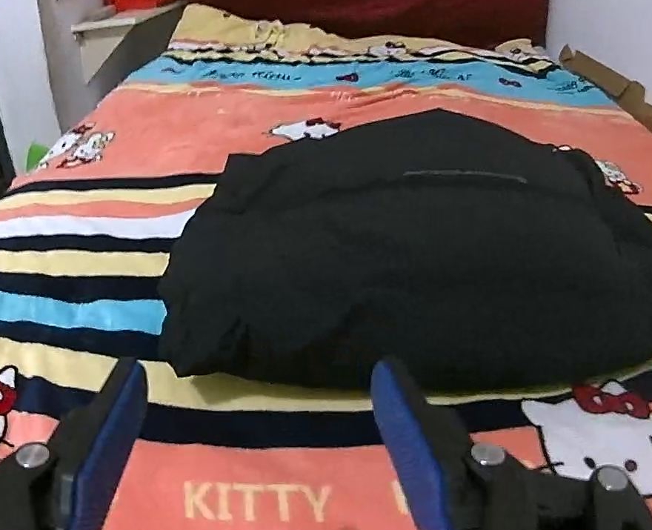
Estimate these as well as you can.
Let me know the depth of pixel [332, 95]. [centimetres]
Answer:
approx. 105.8 centimetres
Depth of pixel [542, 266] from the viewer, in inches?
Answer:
approx. 12.8 inches
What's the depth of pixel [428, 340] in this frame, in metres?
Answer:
approx. 0.315 metres
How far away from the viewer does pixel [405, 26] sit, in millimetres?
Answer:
approx. 1553 millimetres
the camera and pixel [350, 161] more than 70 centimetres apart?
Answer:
no
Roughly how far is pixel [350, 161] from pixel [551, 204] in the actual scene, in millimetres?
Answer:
approx. 193 millimetres
